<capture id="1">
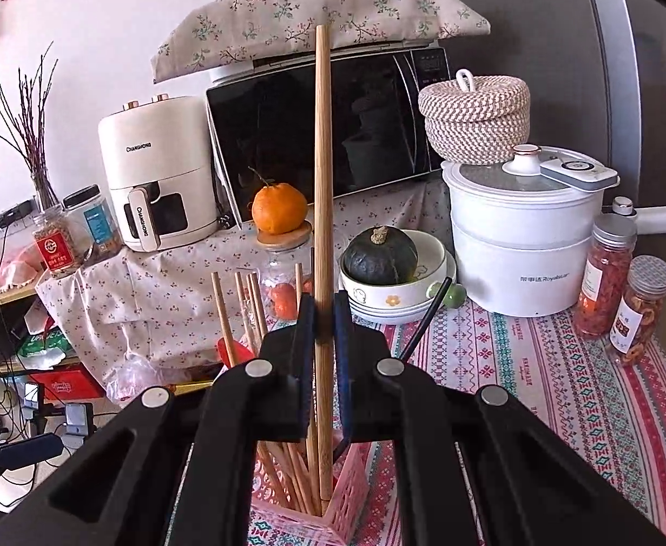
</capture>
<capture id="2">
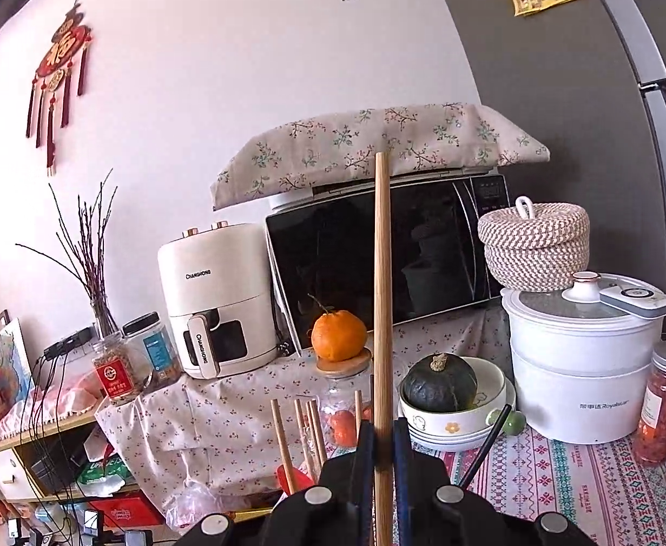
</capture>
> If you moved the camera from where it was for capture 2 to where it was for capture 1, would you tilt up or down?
down
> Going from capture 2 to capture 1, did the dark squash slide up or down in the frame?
up
